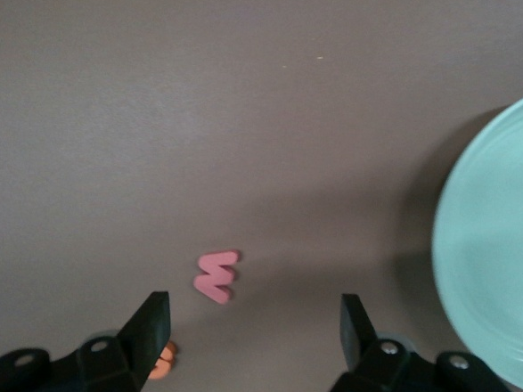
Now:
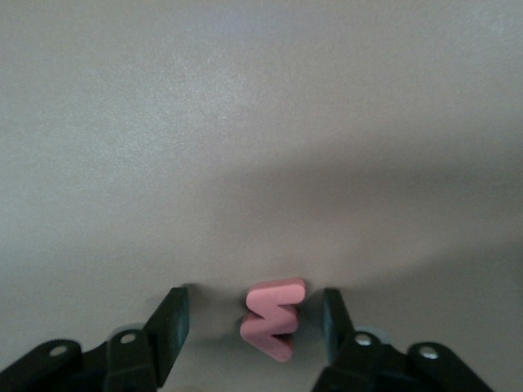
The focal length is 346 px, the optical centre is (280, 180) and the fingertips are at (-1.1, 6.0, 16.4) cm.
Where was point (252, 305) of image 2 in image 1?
[202, 265]
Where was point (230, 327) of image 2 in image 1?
[187, 281]
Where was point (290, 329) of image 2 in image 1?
[226, 281]
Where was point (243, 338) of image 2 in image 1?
[196, 287]
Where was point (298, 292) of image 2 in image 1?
[232, 257]
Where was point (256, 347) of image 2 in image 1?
[204, 293]
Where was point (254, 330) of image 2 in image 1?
[203, 282]
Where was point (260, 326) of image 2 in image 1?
[207, 279]
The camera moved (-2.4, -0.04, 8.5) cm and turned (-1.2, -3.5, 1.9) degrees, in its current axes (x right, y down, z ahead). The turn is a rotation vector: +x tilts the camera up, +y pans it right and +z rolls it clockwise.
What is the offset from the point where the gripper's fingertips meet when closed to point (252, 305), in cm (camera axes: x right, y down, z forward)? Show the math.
Match in image 1: (202, 265)
Lens distortion: small
Without the rotation = (202, 265) rotated by (1.2, 3.5, -1.9) degrees = (227, 259)
Shift in y = 259 - 305 = -46 px
Pixels from centre = 259 - 180 = 79 px
Depth = (focal length * move down - pixels from centre * move ahead) / shift = (346 * (-0.04) - 79 * 8.5) / (-46) = (-13.84 - 671.5) / (-46) = -685.34 / (-46) = 14.9 cm
Right of the camera = (x - centre x) * depth / focal length = (252 - 280) * 14.9 / 346 = -1.2 cm
Down from the camera = (y - centre y) * depth / focal length = (305 - 180) * 14.9 / 346 = 5.4 cm
From the fingertips = (right, down, depth) - fingertips = (-1.2, 5.4, 14.9) - (-1.1, 6.0, 16.4) = (-0.1, -0.6, -1.5) cm
If I closed now, would that point be between the fingertips? yes
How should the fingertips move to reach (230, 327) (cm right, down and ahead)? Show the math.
Match in image 1: (187, 281)
Lens distortion: small
Without the rotation = (187, 281) rotated by (1.2, 3.5, -1.9) degrees = (213, 274)
Shift in y = 274 - 327 = -53 px
Pixels from centre = 274 - 180 = 94 px
Depth = (focal length * move down - pixels from centre * move ahead) / shift = (346 * (-0.04) - 94 * 8.5) / (-53) = (-13.84 - 799) / (-53) = -812.84 / (-53) = 15.3 cm
Right of the camera = (x - centre x) * depth / focal length = (230 - 280) * 15.3 / 346 = -2.2 cm
Down from the camera = (y - centre y) * depth / focal length = (327 - 180) * 15.3 / 346 = 6.5 cm
From the fingertips = (right, down, depth) - fingertips = (-2.2, 6.5, 15.3) - (-1.1, 6.0, 16.4) = (-1.1, 0.5, -1.1) cm
If I closed now, would that point be between the fingertips? yes
